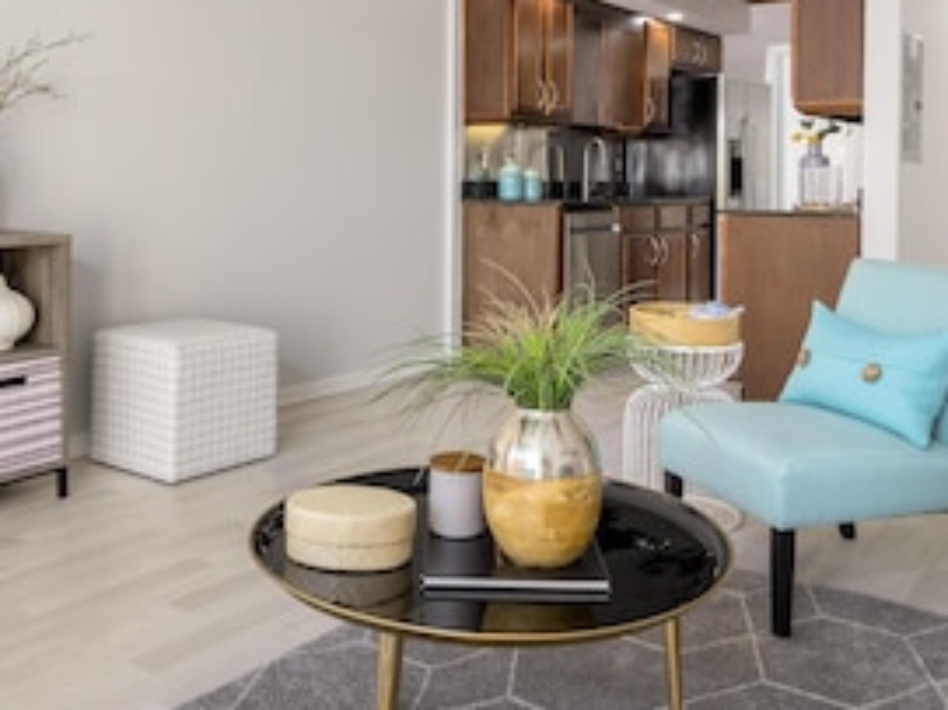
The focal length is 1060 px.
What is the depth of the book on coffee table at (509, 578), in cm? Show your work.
Opposite edges: (418, 573), (610, 577)
Real size ≈ 30.5 cm
Size in the image = sqrt((610 - 418)^2 + (577 - 573)^2) = 192 px
Depth = focal length * real size / size in the image = 1060 * 30.5 / 192 = 168.4 cm
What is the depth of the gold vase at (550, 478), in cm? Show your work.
Opposite edges: (542, 409), (542, 569)
Real size ≈ 25.9 cm
Size in the image = 569 - 409 = 160 px
Depth = focal length * real size / size in the image = 1060 * 25.9 / 160 = 171.6 cm
